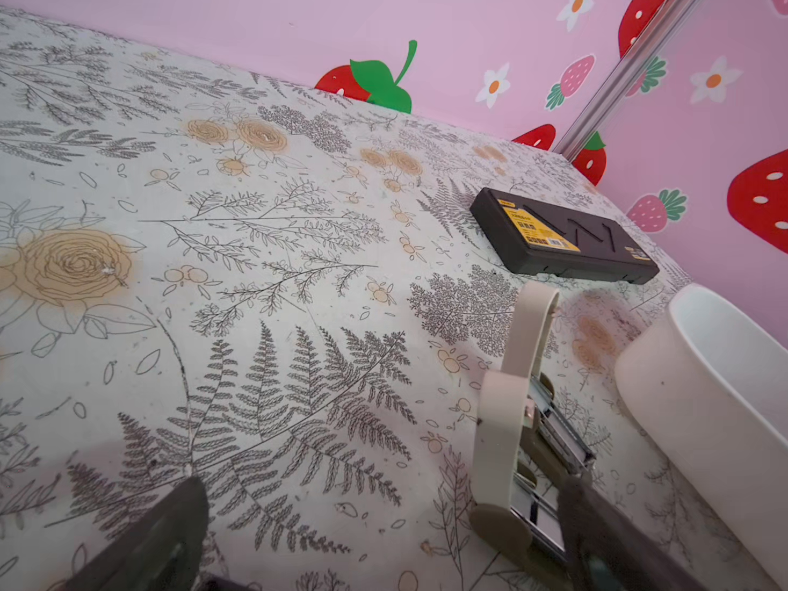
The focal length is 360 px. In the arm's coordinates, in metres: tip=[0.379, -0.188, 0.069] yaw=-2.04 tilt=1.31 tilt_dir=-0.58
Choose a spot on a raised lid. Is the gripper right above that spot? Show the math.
Raised lid: pixel (533, 331)
Going straight down, the gripper lands at: (322, 556)
Offset right in the picture ≈ 0.085 m
Offset up in the picture ≈ 0.086 m
Picture right, in the arm's axes = (cos(yaw), sin(yaw)) = (cos(-2.04), sin(-2.04)) = (-0.452, -0.892)
Picture up, in the arm's axes = (-sin(yaw), cos(yaw)) = (0.892, -0.452)
Move = offset right × picture right + offset up × picture up = 0.085 × (-0.452, -0.892) + 0.086 × (0.892, -0.452) = (0.038, -0.115) m
Goal = tip + move = (0.379, -0.188) + (0.038, -0.115) = (0.417, -0.303) m
Distance to move = √(0.038² + (-0.115)²) = 0.121 m
Lined up (within 0.02 m)? 0.121 ≥ 0.02, so no
